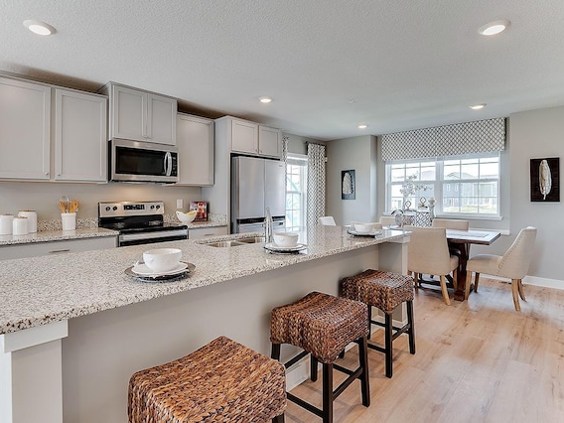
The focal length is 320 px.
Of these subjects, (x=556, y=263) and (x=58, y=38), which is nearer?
(x=58, y=38)

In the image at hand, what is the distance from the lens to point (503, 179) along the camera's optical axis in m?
4.96

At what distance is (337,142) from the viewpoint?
6.68 meters

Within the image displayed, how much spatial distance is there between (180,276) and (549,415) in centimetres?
220

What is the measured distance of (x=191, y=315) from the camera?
147 cm

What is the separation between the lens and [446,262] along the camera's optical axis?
3.66 metres

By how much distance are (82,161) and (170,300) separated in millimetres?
2580

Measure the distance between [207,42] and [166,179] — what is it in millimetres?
1837

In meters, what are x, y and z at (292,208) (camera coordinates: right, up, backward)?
(0.20, 0.07, -6.24)

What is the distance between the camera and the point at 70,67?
2858mm

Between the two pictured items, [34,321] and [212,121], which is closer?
[34,321]

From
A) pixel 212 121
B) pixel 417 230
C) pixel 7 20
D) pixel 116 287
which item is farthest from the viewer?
pixel 212 121

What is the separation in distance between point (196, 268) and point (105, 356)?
462 millimetres

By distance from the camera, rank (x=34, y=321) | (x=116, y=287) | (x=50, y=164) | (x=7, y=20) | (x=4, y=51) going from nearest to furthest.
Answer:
(x=34, y=321) → (x=116, y=287) → (x=7, y=20) → (x=4, y=51) → (x=50, y=164)

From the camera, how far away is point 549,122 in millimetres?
4354

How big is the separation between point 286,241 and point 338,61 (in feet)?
6.17

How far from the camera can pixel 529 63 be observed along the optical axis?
289 centimetres

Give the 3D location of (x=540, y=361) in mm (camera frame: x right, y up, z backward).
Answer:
(1929, -1123, -2423)

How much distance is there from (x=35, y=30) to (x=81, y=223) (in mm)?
1980

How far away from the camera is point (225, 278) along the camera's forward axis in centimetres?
127

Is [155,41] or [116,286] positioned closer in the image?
[116,286]

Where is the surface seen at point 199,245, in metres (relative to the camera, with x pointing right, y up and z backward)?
(-0.53, -0.22, -2.03)

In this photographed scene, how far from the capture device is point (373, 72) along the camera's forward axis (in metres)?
3.09
